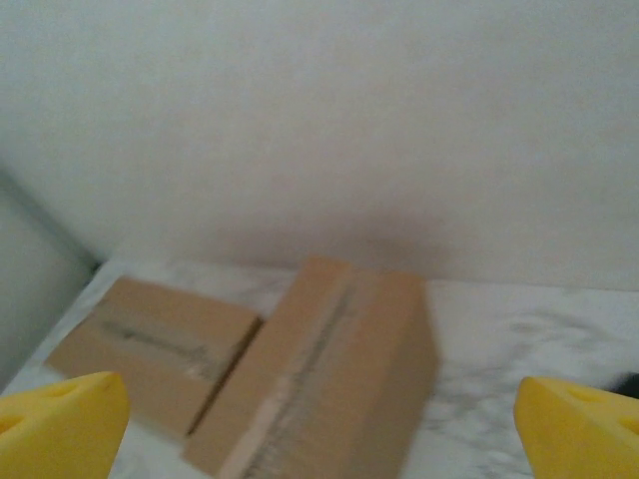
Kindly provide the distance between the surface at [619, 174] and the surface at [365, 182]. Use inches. 9.8 in.
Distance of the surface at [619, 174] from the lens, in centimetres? 36.7 cm.
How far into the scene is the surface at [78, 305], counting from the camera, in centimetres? 76.9 cm.
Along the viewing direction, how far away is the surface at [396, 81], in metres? 0.362 m.
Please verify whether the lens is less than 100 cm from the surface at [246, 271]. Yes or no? Yes.
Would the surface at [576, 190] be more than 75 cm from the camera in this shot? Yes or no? No.
